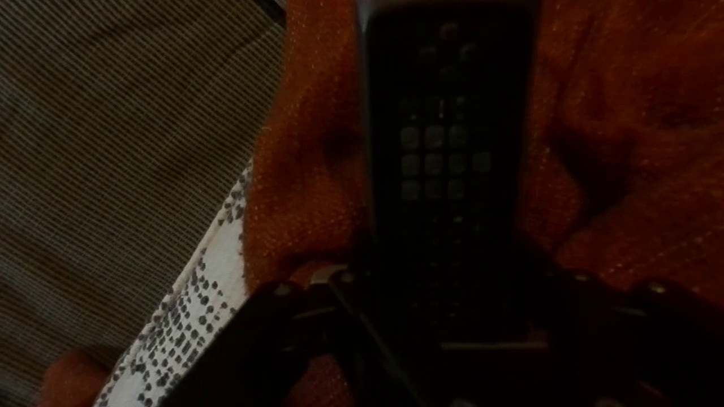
(1) Which of the spot at pixel (233, 242) and the spot at pixel (685, 240) is the camera farther from?
Solution: the spot at pixel (233, 242)
(2) Would you say the spot at pixel (673, 40) or the spot at pixel (82, 274) is farther from the camera?
Solution: the spot at pixel (82, 274)
(3) Say the depth of the spot at pixel (95, 341). Give it in cm.
Solution: 40.0 centimetres
(4) What is the depth value of the spot at pixel (275, 210) (cm)?
Solution: 18.5 centimetres
(5) Could you estimate how far the spot at pixel (119, 48) is from the camera (cm)?
Solution: 35.2 centimetres
